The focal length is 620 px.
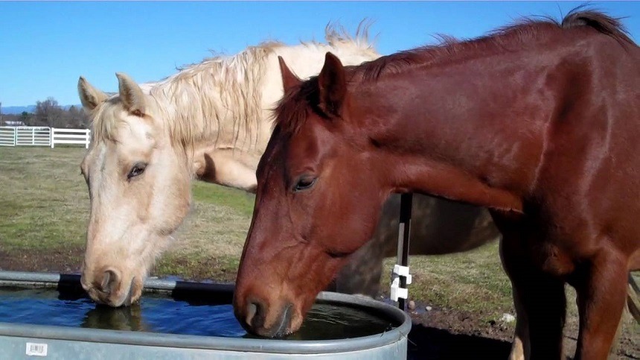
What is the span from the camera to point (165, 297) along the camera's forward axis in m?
3.48

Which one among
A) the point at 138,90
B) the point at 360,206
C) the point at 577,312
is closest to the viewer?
the point at 360,206

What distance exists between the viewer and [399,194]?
3.66 m

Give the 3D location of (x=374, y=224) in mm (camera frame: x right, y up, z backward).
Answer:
(200, -164, -2273)

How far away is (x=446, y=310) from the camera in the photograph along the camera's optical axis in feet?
17.9

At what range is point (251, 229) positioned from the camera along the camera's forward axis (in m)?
2.23

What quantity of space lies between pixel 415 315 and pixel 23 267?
4270mm

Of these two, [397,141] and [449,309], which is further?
[449,309]

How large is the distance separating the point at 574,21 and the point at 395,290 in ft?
5.03

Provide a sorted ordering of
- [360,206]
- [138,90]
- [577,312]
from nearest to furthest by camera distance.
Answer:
[360,206]
[138,90]
[577,312]

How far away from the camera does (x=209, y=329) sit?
9.72ft

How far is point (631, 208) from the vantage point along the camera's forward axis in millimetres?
2350

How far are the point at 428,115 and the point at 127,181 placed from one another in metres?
1.75

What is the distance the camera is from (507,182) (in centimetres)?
237

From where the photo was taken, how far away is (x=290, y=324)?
7.27ft

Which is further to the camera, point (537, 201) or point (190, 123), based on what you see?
point (190, 123)

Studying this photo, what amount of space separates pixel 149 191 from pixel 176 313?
26.3 inches

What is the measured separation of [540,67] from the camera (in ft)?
7.89

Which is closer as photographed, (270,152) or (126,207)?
(270,152)

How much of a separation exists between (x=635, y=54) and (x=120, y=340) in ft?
7.36

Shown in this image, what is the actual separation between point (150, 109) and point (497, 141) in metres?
1.91

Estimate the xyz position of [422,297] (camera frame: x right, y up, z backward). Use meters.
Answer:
(0.96, -1.10, -5.83)

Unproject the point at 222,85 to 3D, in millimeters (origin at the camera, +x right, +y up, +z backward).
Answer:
(-562, 547, -3592)
